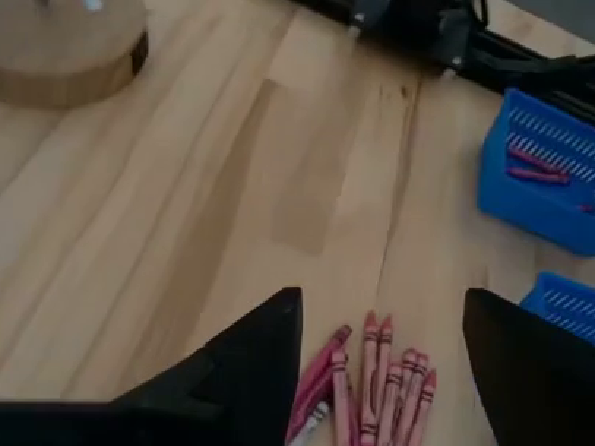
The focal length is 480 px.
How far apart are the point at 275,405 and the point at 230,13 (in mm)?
444

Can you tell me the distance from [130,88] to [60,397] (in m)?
0.232

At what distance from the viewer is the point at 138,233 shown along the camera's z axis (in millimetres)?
328

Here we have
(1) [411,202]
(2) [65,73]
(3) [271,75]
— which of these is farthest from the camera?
(3) [271,75]

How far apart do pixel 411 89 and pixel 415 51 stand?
43mm

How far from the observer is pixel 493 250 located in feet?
1.291

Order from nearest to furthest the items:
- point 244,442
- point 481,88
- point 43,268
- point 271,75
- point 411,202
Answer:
point 244,442 → point 43,268 → point 411,202 → point 271,75 → point 481,88

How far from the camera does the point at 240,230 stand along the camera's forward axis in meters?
0.347

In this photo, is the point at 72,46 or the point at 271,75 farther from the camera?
the point at 271,75

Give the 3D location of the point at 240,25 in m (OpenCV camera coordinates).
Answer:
(-0.053, -0.185, 0.453)

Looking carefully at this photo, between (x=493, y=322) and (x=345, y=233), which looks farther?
(x=345, y=233)

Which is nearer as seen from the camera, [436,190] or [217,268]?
[217,268]

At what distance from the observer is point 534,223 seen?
1.307ft

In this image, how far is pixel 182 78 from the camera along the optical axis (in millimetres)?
404

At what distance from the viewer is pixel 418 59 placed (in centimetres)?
49.5

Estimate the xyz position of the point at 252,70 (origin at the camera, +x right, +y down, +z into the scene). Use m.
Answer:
(-0.039, -0.135, 0.428)

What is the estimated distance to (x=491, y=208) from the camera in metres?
0.403

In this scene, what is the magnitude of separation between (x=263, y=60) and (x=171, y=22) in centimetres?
8.6

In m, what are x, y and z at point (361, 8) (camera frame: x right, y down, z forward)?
(0.064, -0.214, 0.469)

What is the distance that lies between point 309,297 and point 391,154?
0.529ft

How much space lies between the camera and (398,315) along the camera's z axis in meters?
0.342

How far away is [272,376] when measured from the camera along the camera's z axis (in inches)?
3.09

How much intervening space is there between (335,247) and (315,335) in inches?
2.79
